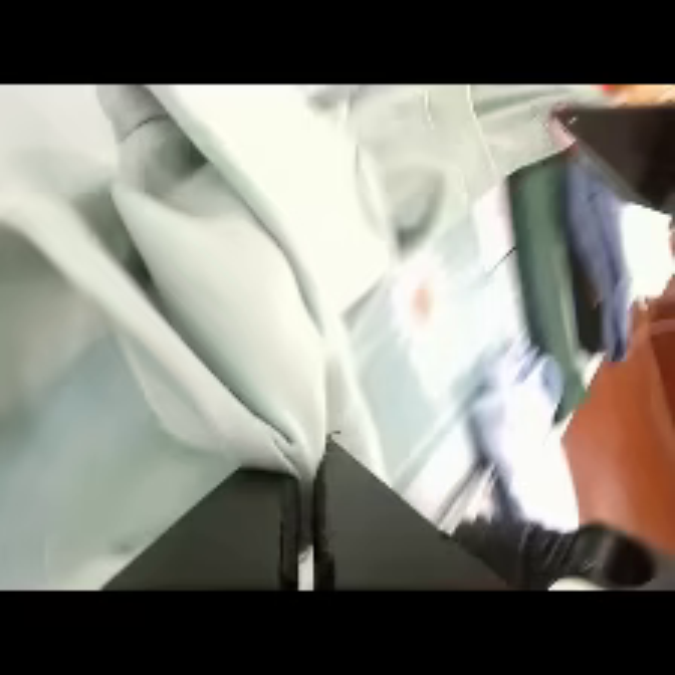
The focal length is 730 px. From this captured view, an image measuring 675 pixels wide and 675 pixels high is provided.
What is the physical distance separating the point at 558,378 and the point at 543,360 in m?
0.047

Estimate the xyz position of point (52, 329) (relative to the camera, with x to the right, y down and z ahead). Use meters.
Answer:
(-0.138, -0.010, 0.383)

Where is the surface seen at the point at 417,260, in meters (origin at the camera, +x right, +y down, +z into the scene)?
(0.104, -0.090, 0.733)

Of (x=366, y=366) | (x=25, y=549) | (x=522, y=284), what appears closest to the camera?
(x=25, y=549)

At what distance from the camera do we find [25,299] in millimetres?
371

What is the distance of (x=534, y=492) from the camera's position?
2.701 ft

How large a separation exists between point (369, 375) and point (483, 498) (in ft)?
0.739

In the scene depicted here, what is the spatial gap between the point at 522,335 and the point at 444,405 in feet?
0.775

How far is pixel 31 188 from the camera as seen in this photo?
1.254 feet

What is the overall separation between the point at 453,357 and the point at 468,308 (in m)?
0.073

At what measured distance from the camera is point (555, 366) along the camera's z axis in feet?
3.210

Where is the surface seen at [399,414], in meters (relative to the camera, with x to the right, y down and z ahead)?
(0.079, 0.061, 0.676)

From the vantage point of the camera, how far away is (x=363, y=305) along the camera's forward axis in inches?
25.37

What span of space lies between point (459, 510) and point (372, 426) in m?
0.155

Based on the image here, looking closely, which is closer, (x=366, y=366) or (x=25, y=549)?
(x=25, y=549)

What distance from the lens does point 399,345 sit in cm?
68.8

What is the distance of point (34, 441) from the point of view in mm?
372

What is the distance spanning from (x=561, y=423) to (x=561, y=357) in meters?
0.108

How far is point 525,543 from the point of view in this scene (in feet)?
2.104

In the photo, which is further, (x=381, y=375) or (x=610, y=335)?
(x=610, y=335)

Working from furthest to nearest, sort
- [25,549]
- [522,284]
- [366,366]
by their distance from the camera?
1. [522,284]
2. [366,366]
3. [25,549]

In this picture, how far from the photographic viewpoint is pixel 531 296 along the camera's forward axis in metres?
0.959
